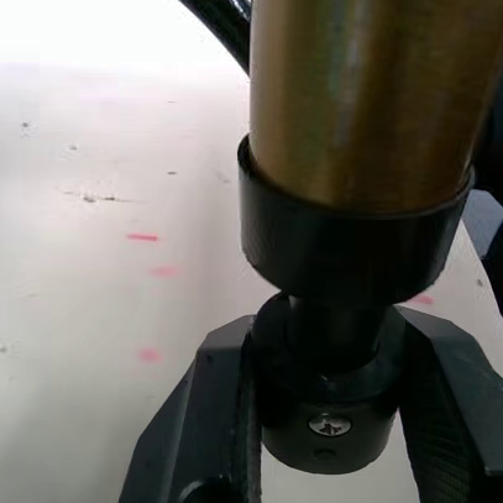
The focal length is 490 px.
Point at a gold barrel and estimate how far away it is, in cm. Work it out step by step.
Pixel: (380, 146)
Endpoints: (251, 98), (487, 98)
Size in the image = 487 - 251 = 236 px
Physical size ≈ 2.7 cm
Depth = focal length * physical size / size in the image = 490 * 2.7 / 236 = 5.6 cm
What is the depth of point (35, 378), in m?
0.128
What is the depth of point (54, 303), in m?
0.146
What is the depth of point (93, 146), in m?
0.207
